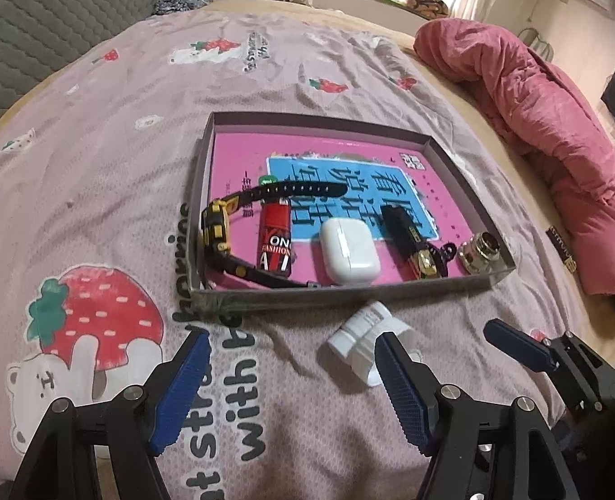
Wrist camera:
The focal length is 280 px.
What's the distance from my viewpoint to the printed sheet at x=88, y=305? Estimated at 15.4 cm.
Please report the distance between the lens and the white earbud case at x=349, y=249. Roughly 20.9 cm.
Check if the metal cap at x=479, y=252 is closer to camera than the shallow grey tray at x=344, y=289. no
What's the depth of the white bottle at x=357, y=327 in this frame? Looks like 18.8 cm.
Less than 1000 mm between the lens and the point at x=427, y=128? yes
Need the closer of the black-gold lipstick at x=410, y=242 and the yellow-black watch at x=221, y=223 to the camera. The yellow-black watch is nearer.
